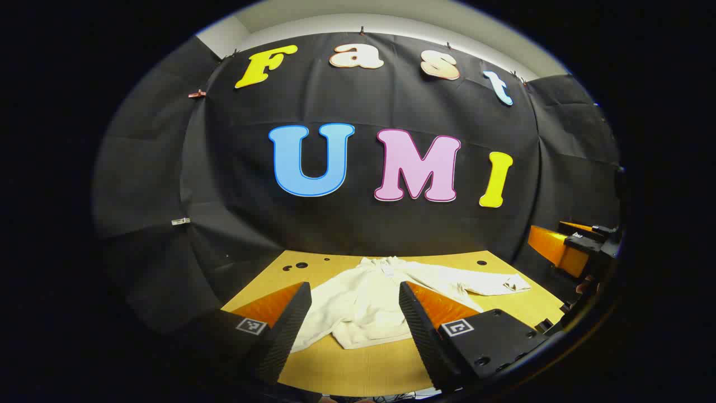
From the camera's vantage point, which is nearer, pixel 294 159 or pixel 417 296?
pixel 417 296

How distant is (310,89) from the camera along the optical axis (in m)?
0.583

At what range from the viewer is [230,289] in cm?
64.5

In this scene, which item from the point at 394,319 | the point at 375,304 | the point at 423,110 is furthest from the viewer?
the point at 423,110

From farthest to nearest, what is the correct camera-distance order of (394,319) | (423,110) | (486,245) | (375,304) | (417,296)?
(486,245) > (423,110) > (375,304) > (394,319) > (417,296)

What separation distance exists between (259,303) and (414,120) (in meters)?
0.763

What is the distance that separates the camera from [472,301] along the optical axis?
1.433 ft

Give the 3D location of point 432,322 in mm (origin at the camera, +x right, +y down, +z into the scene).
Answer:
(44, 79, 79)

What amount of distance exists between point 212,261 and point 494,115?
5.181 ft

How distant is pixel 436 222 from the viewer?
73.0cm

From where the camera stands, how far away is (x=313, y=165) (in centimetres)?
67.2

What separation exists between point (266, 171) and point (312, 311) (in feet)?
2.092

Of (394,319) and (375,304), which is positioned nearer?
(394,319)

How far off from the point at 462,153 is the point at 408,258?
58.8cm

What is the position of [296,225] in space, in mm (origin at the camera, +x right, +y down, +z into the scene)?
(-278, 97, 767)

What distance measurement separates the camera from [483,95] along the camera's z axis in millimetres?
527

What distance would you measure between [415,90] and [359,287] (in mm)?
900

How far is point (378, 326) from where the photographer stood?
0.362 meters

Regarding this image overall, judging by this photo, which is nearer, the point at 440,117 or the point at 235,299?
the point at 235,299

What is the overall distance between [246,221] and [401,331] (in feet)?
2.727

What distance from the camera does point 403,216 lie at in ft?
2.396

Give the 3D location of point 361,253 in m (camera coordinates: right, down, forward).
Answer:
(0.014, 0.252, 0.807)

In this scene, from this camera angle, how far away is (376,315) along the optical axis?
404 mm
